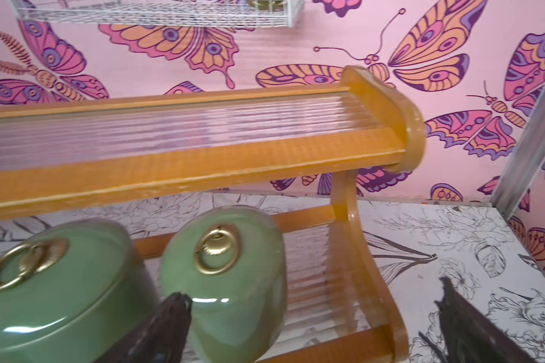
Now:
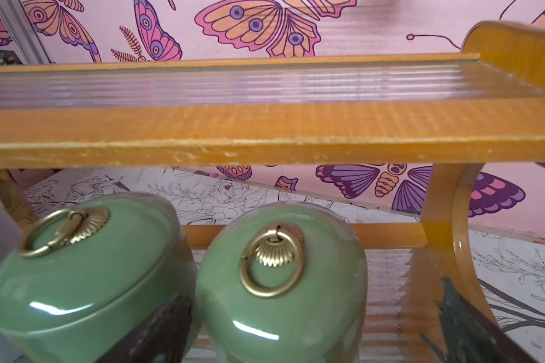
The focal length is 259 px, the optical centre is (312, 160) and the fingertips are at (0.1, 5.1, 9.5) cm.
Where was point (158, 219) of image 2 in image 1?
[110, 239]
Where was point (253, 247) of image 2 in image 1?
[201, 244]
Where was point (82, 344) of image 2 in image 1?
[58, 351]
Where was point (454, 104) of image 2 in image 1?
[319, 138]
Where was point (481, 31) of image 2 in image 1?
[348, 72]
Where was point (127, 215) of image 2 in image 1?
[85, 240]
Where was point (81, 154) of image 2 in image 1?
[69, 201]
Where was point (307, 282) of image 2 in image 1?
[243, 259]
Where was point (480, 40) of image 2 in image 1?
[348, 78]
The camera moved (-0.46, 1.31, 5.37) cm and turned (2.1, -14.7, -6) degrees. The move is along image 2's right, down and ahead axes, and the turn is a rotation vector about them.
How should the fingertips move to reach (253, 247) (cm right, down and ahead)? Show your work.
Match in image 1: (201, 244)
Lens distortion: small, but non-square pixels can throw off triangulation
Depth by eye ≈ 10.3 cm
Right of the camera ≈ -2.3 cm
Down from the camera ≈ 3.2 cm
From the fingertips = (right, down, depth) − fingertips = (-2.3, 3.2, 10.3) − (0.1, 5.1, 9.5) = (-2.4, -1.9, 0.8) cm
Between the fingers? maybe
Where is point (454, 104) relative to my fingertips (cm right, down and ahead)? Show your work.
Match in image 1: (319, 138)
Lens distortion: small
Corrected for the turn = (319, 138) rotated by (-2.1, 14.7, 6) degrees = (389, 151)
Disparity in x = 389 − 454 = -65 px
Pixels from centre = 389 − 312 = 77 px
Depth = (focal length × move right − pixels from centre × move ahead) / disparity = (259 × (-0.46) − 77 × 5.37) / (-65) = (-119.14 − 413.49) / (-65) = -532.63 / (-65) = 8.2 cm
Right of the camera ≈ 4.5 cm
Down from the camera ≈ -1.6 cm
From the fingertips = (right, down, depth) − fingertips = (4.5, -1.6, 8.2) − (0.1, 5.1, 9.5) = (4.4, -6.7, -1.3) cm
Between the fingers? no
